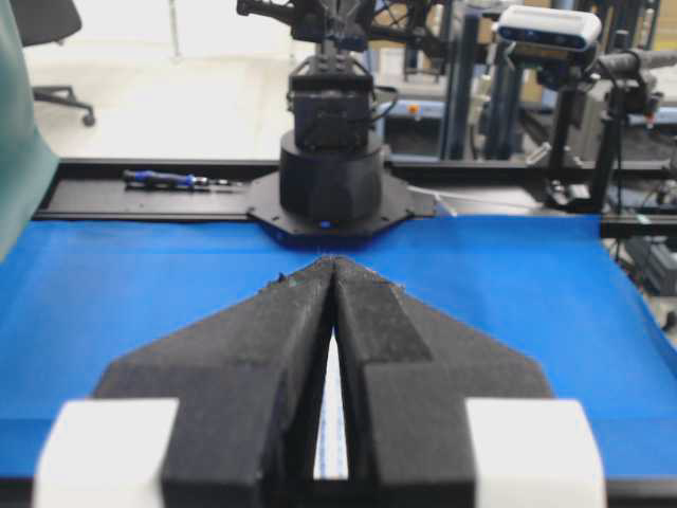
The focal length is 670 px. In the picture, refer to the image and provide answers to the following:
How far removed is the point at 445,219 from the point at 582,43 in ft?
0.812

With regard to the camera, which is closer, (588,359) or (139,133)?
(588,359)

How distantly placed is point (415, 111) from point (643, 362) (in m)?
2.558

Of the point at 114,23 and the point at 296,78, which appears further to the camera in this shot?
the point at 114,23

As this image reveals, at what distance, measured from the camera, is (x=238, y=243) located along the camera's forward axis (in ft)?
2.489

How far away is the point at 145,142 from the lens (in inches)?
128.15

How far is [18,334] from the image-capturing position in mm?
105

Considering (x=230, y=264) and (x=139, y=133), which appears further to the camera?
(x=139, y=133)

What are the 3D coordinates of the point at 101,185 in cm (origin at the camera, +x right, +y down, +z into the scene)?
(-30.0, -8.5, 89.6)

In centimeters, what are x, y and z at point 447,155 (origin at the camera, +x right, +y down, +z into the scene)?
(25.1, -19.6, 139.0)

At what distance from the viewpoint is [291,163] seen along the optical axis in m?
0.765

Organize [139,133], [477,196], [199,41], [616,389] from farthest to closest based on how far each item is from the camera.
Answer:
[199,41], [139,133], [477,196], [616,389]

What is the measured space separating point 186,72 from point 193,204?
3698 millimetres

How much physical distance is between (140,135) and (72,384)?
3394mm

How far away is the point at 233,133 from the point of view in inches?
133.12

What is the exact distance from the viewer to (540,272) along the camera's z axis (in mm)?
712

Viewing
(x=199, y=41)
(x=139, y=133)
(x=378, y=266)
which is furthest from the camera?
(x=199, y=41)

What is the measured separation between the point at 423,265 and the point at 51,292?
382 millimetres

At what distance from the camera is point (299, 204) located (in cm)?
78.4

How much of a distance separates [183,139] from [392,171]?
252.4cm

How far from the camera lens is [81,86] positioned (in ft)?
13.186

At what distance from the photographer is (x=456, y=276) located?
702mm

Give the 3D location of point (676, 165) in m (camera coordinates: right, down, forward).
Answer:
(0.465, -0.112, 0.891)
